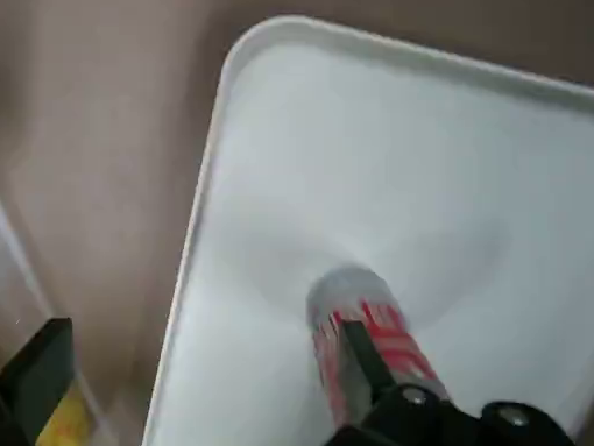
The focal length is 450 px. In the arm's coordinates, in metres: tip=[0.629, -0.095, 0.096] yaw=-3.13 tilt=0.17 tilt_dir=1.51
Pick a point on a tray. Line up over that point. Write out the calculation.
Tray: at (444, 171)
Going straight down, the gripper lands at: (223, 219)
Gap right in the image: about 0.117 m
Gap up in the image: about 0.029 m
Image right, in the arm's axes = (cos(yaw), sin(yaw)) = (cos(-3.13), sin(-3.13)) = (-1.000, -0.012)
Image up, in the arm's axes = (-sin(yaw), cos(yaw)) = (0.012, -1.000)
Move = gap right * image right + gap up * image up = 0.117 * (-1.000, -0.012) + 0.029 * (0.012, -1.000) = (-0.117, -0.030) m
New position = tip + move = (0.629, -0.095) + (-0.117, -0.030) = (0.512, -0.125) m
Distance to move = sqrt((-0.117)^2 + (-0.030)^2) = 0.121 m
Lined up before moving (within 0.02 m)? 0.121 >= 0.02, so no
